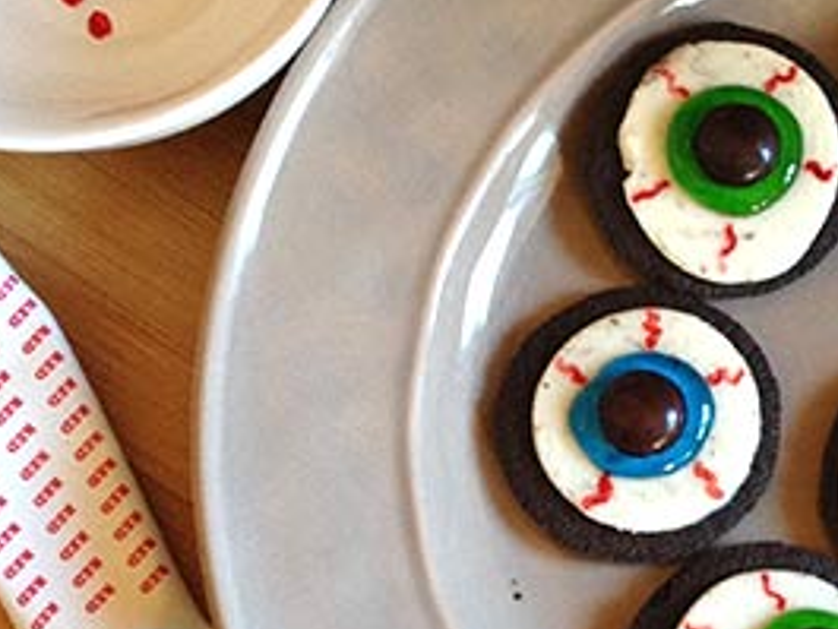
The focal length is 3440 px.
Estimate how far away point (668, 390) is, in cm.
50.5
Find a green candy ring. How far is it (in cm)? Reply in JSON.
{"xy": [735, 191], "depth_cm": 51.1}
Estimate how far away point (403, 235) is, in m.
0.511
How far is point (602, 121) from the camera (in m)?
0.518
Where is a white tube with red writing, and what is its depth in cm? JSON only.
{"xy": [26, 453], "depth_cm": 52.1}
